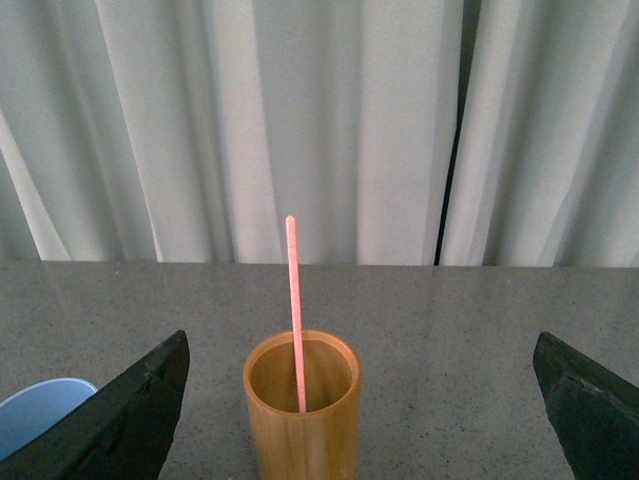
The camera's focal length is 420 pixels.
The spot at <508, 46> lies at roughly 484 mm from the camera.
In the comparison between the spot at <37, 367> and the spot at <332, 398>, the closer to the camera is the spot at <332, 398>.
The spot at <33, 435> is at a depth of 296 mm.
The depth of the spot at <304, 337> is 311 mm.
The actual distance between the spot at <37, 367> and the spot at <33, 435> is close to 198 mm.
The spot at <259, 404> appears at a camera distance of 255 mm.
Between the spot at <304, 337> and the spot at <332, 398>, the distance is 64 mm.
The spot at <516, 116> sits 554 mm from the camera.
